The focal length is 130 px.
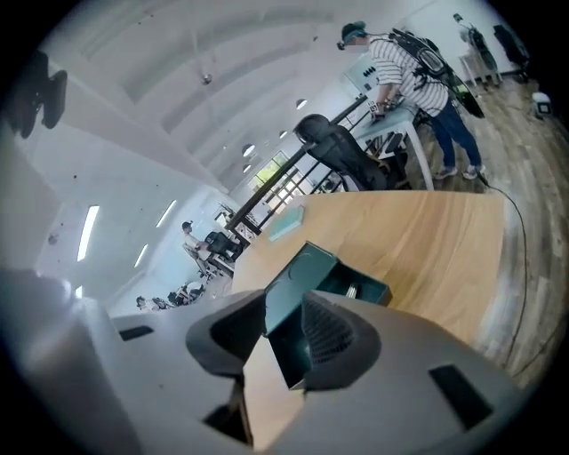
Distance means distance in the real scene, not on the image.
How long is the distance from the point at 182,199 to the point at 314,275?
5.741 meters

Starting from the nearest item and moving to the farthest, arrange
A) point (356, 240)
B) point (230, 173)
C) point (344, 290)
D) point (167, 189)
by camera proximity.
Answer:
point (344, 290) < point (356, 240) < point (167, 189) < point (230, 173)

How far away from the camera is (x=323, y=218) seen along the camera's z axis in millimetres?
569

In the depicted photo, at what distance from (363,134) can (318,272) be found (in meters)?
1.303

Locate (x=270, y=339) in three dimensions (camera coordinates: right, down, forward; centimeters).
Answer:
(-3.0, 25.4, 24.4)

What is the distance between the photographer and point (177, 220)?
14.163ft

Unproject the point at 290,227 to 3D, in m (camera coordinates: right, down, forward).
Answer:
(0.032, 0.018, 0.723)

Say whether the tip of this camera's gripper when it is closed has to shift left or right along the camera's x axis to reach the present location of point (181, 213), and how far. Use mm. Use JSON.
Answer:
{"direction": "left", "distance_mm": 3897}

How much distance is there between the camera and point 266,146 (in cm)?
646.4

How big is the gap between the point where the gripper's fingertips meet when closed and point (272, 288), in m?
0.277

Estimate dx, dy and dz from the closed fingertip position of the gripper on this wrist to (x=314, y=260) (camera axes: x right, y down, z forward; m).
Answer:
(0.080, 0.035, 0.211)

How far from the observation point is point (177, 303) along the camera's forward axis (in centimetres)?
421.6

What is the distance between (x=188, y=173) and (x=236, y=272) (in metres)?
2.266

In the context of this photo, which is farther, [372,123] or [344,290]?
[372,123]

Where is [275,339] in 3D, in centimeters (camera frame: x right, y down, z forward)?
(-2.1, 25.9, 24.6)

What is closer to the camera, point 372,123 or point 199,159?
point 372,123

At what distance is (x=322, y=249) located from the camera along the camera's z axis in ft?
1.031

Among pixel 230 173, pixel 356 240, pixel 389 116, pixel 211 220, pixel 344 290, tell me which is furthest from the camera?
pixel 230 173

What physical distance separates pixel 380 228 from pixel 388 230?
0.082 ft

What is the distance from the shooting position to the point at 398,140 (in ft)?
2.193

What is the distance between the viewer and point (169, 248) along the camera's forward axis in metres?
4.206

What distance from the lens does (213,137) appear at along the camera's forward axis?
3913 mm

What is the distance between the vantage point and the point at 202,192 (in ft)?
15.487

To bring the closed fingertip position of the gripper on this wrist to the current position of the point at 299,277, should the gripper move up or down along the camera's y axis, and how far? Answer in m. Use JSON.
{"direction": "down", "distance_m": 0.077}

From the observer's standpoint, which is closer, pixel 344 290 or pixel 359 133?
pixel 344 290

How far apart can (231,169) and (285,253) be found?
20.997ft

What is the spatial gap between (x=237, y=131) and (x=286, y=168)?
16.714 ft
